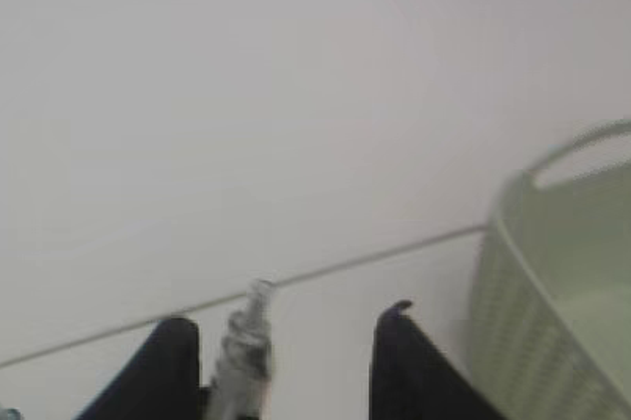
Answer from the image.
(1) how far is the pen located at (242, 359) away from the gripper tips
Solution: Approx. 6.4 cm
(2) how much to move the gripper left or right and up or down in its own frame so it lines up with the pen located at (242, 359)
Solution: Left: 1.0 cm; down: 3.5 cm
